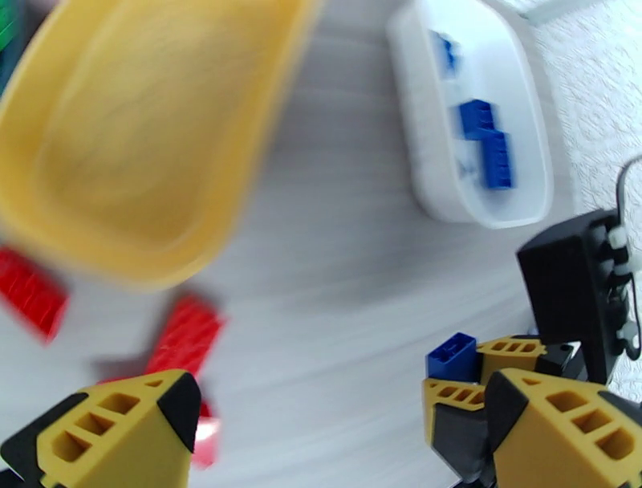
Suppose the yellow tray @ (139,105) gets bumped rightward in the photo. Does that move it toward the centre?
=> yes
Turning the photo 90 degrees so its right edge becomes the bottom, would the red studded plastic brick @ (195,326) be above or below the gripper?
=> above
